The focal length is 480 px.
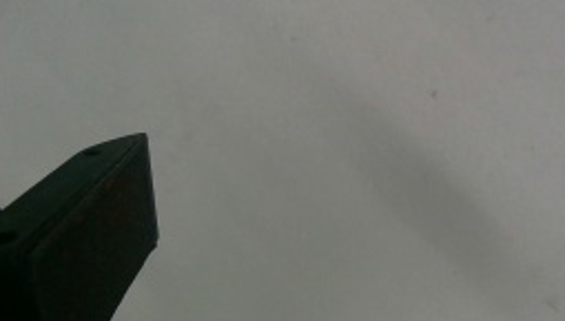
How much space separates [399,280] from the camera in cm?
19.3

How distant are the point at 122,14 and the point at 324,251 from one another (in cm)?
12.9

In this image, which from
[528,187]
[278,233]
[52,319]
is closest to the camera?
[52,319]

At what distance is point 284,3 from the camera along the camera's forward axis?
188 mm

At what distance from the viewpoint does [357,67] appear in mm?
185

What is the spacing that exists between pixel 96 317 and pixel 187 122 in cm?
13.3

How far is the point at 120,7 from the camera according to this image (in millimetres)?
203

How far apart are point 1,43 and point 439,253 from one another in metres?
0.206

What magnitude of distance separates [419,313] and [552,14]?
127 mm

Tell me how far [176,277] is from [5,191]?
0.086m

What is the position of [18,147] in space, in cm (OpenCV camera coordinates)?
(-11.5, -0.6, 22.1)

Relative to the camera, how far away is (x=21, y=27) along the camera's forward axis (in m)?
0.214

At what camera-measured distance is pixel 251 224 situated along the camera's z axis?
0.202 metres

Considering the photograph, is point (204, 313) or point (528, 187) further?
point (204, 313)

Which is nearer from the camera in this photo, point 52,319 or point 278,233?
point 52,319

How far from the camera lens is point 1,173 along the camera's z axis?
0.224 m

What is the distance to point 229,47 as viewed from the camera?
0.641 ft

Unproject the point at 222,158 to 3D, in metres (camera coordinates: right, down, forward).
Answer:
(-0.024, -0.001, 0.201)

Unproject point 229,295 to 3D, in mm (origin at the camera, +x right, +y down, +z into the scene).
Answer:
(-22, 56, 208)

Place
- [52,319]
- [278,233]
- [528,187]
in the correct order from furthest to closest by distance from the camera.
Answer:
[278,233] > [528,187] > [52,319]

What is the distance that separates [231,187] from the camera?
0.202 metres

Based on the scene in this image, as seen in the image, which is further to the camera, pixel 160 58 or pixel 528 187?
pixel 160 58

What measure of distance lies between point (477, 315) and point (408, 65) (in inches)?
4.03
